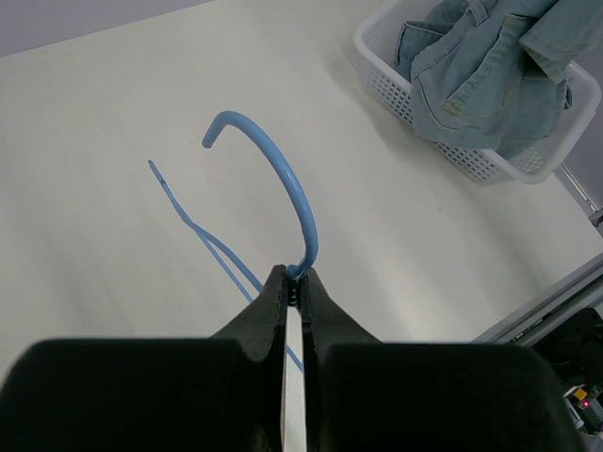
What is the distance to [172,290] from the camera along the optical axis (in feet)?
1.579

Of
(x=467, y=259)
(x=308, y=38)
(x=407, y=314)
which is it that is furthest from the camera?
(x=308, y=38)

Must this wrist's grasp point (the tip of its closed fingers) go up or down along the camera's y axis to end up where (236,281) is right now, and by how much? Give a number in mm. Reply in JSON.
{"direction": "down", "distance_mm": 51}

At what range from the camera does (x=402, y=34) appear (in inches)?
21.15

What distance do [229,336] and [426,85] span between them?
507 mm

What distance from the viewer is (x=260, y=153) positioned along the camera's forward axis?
1.852ft

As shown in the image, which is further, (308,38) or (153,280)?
(308,38)

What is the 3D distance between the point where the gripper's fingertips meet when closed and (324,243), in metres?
0.386

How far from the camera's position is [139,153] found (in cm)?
53.6

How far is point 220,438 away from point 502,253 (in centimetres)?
63.2

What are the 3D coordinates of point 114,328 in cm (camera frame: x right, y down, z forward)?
(-23.6, 12.4, 45.6)

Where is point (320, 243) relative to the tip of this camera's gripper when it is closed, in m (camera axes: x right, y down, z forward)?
(0.028, 0.001, 0.384)

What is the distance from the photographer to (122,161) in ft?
1.731

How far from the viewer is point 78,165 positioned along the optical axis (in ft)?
1.693

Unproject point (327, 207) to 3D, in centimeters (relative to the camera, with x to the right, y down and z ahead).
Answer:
(3.7, -3.3, 55.3)

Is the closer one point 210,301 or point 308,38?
point 210,301

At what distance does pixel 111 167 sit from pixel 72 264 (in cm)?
14.6

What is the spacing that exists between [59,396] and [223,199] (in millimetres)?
513

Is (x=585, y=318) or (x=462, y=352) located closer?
(x=462, y=352)

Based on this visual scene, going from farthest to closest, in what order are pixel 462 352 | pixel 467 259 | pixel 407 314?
pixel 467 259, pixel 407 314, pixel 462 352

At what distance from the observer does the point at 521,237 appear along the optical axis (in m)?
0.589

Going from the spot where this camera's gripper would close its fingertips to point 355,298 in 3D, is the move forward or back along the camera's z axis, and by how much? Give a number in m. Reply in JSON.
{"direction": "forward", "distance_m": 0.366}

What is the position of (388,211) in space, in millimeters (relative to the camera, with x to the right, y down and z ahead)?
(132, -28, 566)

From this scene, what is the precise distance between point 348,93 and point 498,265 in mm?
371

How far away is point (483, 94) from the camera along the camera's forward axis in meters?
0.460

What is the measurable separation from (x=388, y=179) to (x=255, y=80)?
27.3 cm

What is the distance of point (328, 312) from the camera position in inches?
3.80
